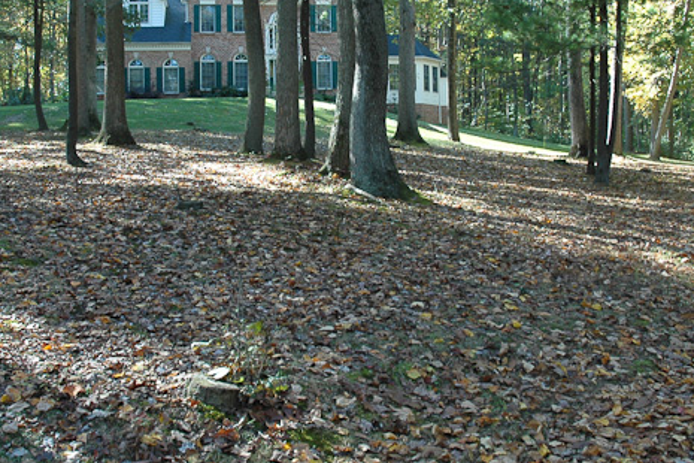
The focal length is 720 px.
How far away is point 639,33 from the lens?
23407mm

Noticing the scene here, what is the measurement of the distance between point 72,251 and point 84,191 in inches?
126

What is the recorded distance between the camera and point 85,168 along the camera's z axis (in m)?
13.3

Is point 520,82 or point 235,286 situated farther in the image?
point 520,82

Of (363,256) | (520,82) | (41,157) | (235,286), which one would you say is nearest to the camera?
(235,286)

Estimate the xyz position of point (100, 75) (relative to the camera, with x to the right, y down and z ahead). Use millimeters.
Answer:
(-12877, -8162, 37033)

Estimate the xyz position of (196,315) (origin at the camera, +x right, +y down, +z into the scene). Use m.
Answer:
(-1.37, 0.76, 6.59)

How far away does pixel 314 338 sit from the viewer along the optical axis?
6.36 meters

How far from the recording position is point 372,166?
37.7 feet

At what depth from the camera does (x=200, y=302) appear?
22.7ft

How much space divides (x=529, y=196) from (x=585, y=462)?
30.8 ft

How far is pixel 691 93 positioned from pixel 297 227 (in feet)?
140

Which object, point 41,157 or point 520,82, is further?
point 520,82

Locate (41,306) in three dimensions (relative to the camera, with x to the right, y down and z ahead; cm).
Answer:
(-272, 66, 641)

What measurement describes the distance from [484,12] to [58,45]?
32975 mm

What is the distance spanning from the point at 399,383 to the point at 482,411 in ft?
2.25

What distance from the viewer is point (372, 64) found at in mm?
11206

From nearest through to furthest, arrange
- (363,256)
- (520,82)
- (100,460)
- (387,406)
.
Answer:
(100,460) → (387,406) → (363,256) → (520,82)

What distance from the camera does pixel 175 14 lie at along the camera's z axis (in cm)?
3776

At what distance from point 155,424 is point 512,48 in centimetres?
4544

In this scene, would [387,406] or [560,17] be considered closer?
[387,406]

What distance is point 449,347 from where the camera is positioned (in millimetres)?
6532

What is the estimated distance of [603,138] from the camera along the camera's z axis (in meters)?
16.2
